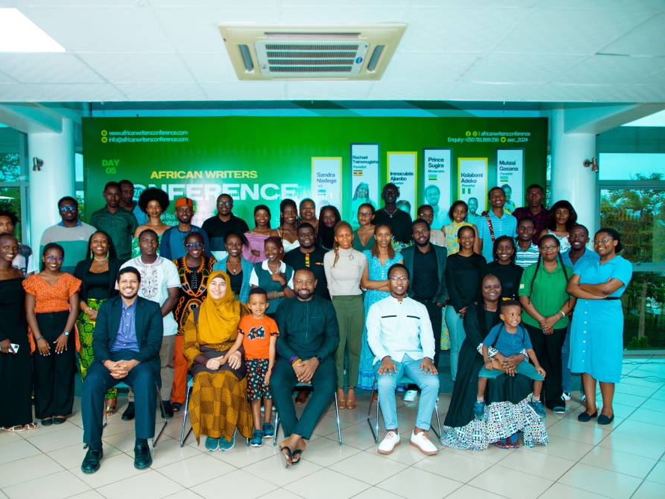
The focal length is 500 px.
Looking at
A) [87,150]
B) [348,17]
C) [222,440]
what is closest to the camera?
[348,17]

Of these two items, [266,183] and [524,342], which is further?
[266,183]

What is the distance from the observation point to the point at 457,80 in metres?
4.36

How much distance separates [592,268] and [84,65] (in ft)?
14.9

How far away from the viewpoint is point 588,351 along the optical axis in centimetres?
444

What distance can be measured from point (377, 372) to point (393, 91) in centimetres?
253

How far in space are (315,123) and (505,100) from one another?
2.90m

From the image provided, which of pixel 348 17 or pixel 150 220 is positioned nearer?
pixel 348 17

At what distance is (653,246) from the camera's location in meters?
7.26

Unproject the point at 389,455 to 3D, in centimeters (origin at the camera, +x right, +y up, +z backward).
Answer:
(41, -150, -363)

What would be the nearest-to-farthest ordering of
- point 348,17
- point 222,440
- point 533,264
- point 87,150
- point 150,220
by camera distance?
1. point 348,17
2. point 222,440
3. point 533,264
4. point 150,220
5. point 87,150

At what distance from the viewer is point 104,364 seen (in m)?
3.67

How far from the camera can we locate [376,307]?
415 centimetres

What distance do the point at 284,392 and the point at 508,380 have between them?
5.57 ft

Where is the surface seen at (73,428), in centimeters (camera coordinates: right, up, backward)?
(-221, -152, -418)

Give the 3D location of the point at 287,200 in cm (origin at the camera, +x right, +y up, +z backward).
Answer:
(-51, 56, -567)

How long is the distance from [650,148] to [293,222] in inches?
210

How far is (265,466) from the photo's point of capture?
344 centimetres

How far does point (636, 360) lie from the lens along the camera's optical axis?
22.4ft

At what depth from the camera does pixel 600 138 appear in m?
7.22

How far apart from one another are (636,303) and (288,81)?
6.10 meters

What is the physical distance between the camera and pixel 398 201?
6.98m

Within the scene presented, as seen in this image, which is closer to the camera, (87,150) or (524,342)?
(524,342)
